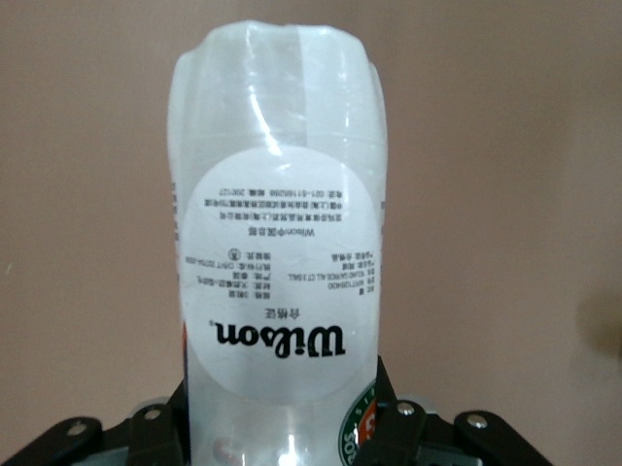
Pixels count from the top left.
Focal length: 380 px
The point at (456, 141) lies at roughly 330 mm from the camera.
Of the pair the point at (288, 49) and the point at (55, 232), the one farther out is the point at (55, 232).
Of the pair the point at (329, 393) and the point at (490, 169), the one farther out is the point at (490, 169).
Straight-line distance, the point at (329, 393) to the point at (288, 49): 102 mm.
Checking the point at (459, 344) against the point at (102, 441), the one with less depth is the point at (102, 441).
